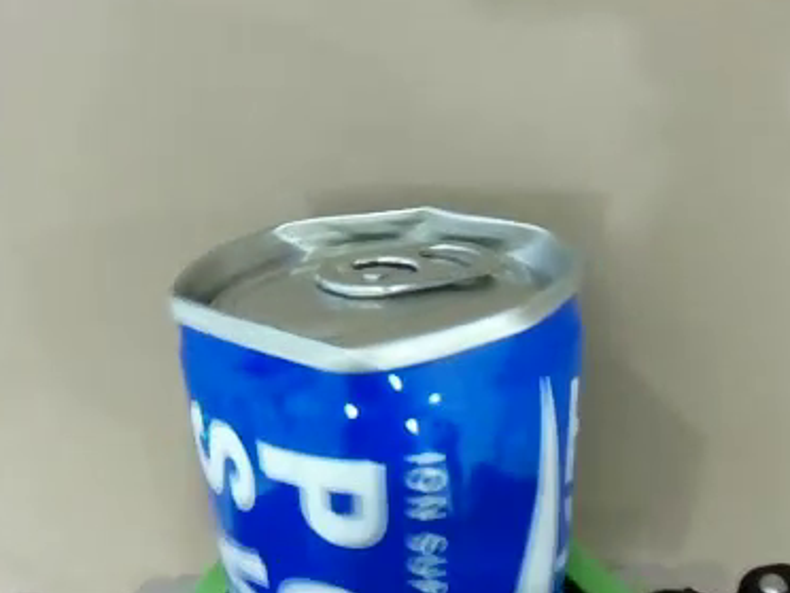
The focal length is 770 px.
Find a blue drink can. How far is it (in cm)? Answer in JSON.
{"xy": [383, 362], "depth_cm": 7.3}
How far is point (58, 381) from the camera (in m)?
0.189
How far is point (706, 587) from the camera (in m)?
0.134
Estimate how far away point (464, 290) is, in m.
0.086
